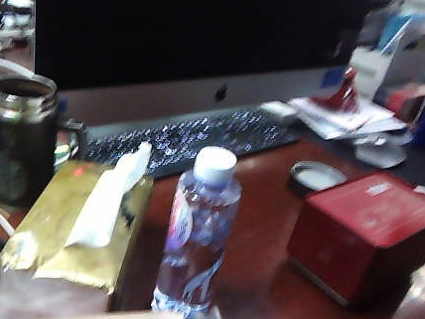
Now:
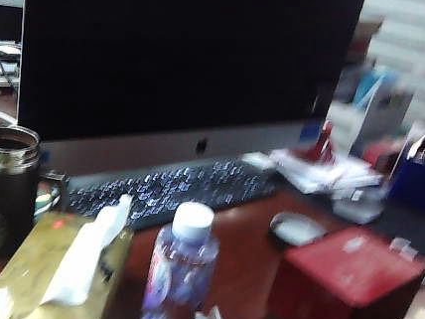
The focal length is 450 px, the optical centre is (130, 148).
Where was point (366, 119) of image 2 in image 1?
[391, 64]
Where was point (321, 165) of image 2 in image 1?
[343, 112]
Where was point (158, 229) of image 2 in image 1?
[177, 176]
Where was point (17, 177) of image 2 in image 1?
[35, 126]
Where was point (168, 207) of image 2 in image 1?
[187, 156]
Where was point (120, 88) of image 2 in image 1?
[137, 34]
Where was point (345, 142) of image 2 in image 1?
[368, 90]
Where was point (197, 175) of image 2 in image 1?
[215, 125]
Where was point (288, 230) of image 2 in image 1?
[309, 176]
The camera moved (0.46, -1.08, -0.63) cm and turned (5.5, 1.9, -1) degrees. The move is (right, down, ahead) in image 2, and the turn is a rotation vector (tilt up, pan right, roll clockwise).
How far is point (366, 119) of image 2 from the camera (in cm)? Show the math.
Same point in image 1: (391, 64)
Lens distortion: small
With the camera's turn undone = (391, 64) rotated by (-5.5, -1.9, 1) degrees = (369, 113)
Shift in y = 113 - 119 = -6 px, too small to triangulate
Depth ~ 109.6 cm
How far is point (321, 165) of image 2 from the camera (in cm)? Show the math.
Same point in image 1: (343, 112)
Lens distortion: small
With the camera's turn undone = (343, 112) rotated by (-5.5, -1.9, 1) degrees = (325, 159)
Shift in y = 159 - 165 = -6 px, too small to triangulate
Depth ~ 101.6 cm
